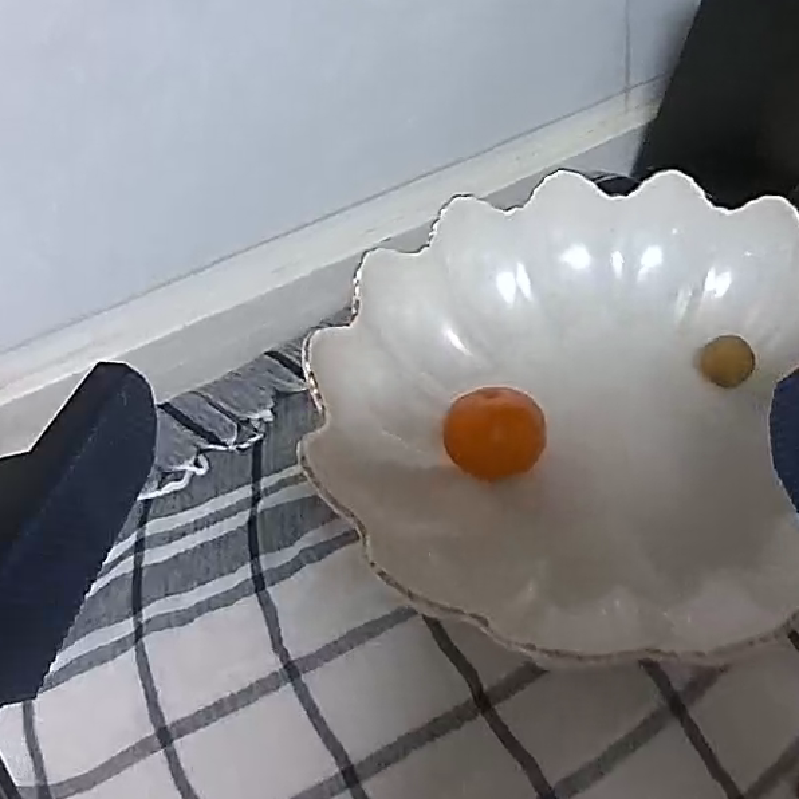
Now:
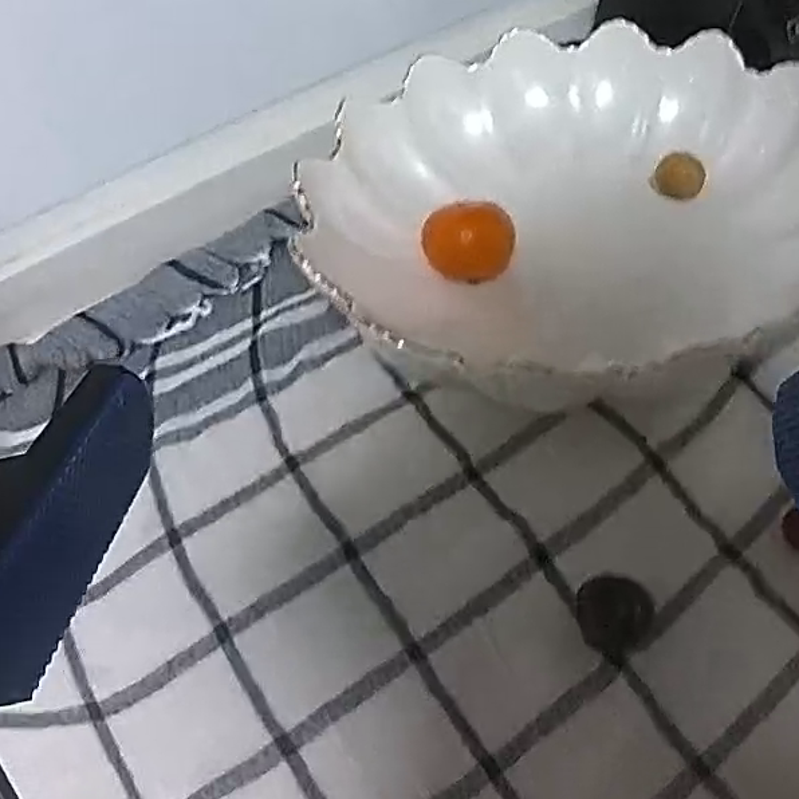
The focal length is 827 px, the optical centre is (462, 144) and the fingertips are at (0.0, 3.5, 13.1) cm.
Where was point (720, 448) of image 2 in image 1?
[746, 695]
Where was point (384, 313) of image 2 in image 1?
[397, 508]
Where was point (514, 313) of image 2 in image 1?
[539, 520]
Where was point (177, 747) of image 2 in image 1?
out of view
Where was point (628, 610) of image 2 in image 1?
out of view
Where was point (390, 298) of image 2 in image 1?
[405, 491]
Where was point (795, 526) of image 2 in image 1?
out of view
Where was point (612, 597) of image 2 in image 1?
out of view
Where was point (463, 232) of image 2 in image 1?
[490, 430]
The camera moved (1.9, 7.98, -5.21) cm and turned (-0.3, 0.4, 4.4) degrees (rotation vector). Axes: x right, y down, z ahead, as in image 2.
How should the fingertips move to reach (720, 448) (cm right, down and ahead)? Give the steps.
Match in image 1: (746, 695)
Lens distortion: too large to triangulate
Depth by eye ≈ 31.5 cm
Right of the camera ≈ 10.7 cm
Down from the camera ≈ 12.6 cm
From the fingertips = (right, down, depth) - fingertips = (10.7, 12.6, 31.5) - (0.0, 3.5, 13.1) = (10.7, 9.1, 18.4) cm
Would the fingertips close on that exact spot? no
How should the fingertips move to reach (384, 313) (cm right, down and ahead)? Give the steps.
Match in image 1: (397, 508)
Lens distortion: too large to triangulate
Depth by eye ≈ 37.7 cm
Right of the camera ≈ -3.7 cm
Down from the camera ≈ 7.8 cm
From the fingertips = (right, down, depth) - fingertips = (-3.7, 7.8, 37.7) - (0.0, 3.5, 13.1) = (-3.7, 4.3, 24.6) cm
Would the fingertips close on that exact spot? no
